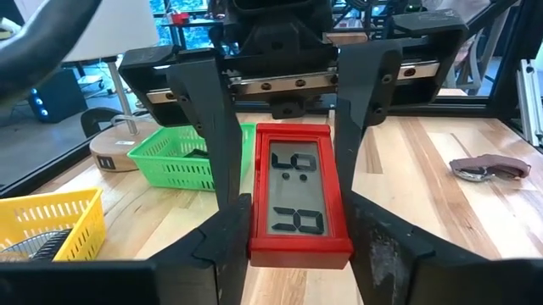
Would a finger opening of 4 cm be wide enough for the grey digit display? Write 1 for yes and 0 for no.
1
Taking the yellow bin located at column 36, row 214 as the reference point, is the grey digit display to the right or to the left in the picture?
right
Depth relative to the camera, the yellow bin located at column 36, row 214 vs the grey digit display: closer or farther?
farther
